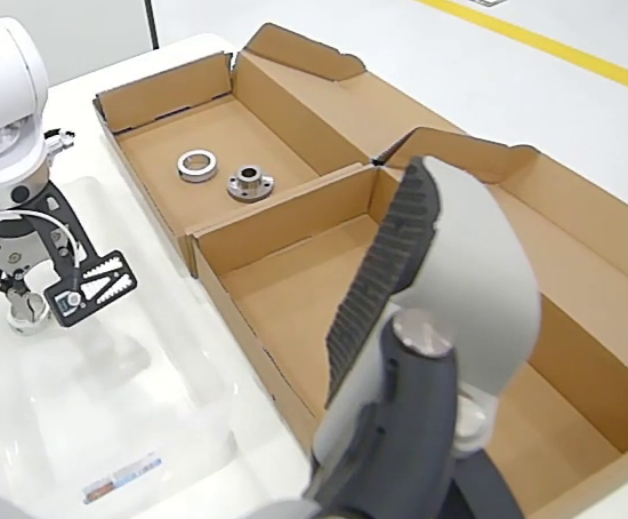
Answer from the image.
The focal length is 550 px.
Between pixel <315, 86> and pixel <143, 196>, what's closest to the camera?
Pixel <143, 196> is the nearer one.

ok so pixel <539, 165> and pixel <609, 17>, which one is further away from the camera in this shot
Pixel <609, 17> lies farther out.

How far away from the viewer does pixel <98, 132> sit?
About 74.5 centimeters from the camera.

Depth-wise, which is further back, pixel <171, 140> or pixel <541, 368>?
That's pixel <171, 140>.

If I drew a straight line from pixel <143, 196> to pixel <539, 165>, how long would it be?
Somewhere around 48.6 centimeters.

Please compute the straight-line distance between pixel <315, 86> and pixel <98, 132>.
About 35.4 centimeters.

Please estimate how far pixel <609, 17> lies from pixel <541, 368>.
Around 246.1 centimeters, point to point.

